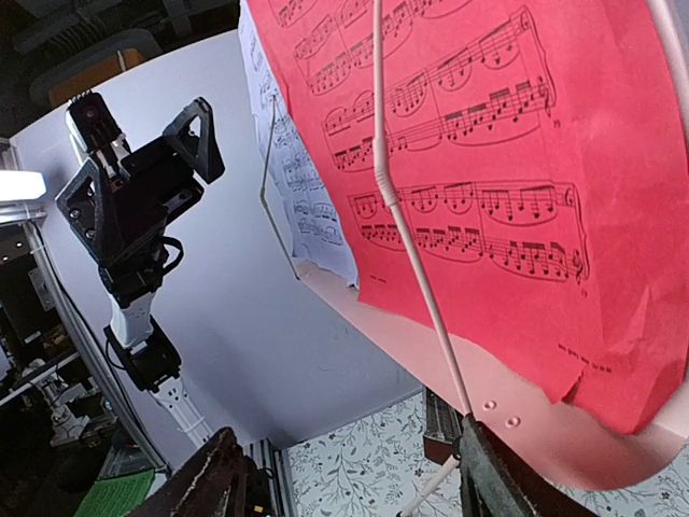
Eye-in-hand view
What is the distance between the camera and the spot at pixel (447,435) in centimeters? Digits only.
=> 58.8
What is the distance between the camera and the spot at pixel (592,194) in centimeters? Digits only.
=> 7.9
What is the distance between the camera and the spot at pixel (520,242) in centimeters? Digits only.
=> 11.4
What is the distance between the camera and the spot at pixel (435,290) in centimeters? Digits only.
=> 17.8
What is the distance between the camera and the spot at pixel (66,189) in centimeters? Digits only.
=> 20.6
